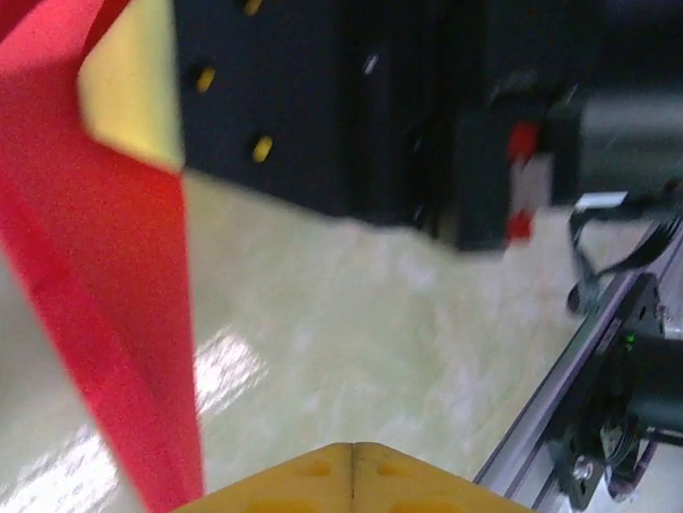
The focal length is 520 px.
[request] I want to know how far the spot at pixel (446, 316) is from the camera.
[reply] 23.3 cm
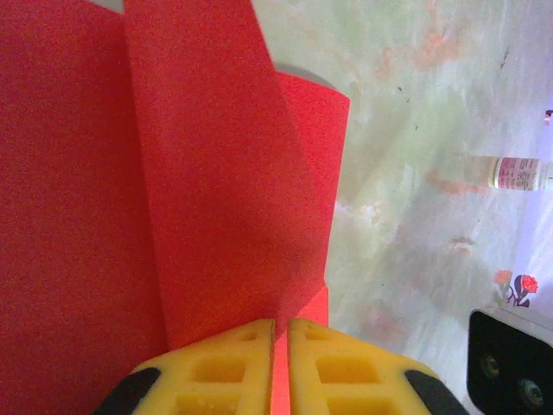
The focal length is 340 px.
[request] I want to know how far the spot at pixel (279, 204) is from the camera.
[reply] 8.5 cm
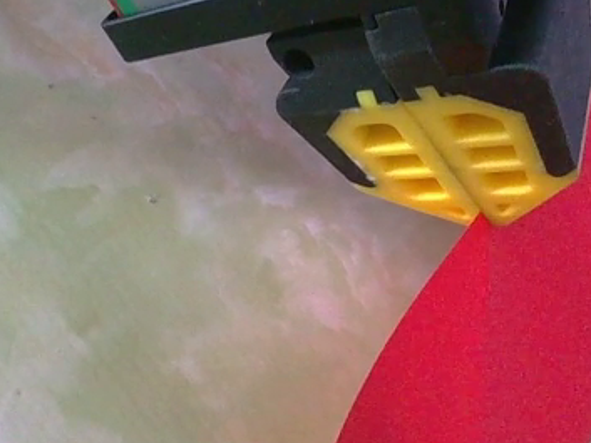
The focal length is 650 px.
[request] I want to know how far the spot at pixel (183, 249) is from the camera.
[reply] 17.9 cm
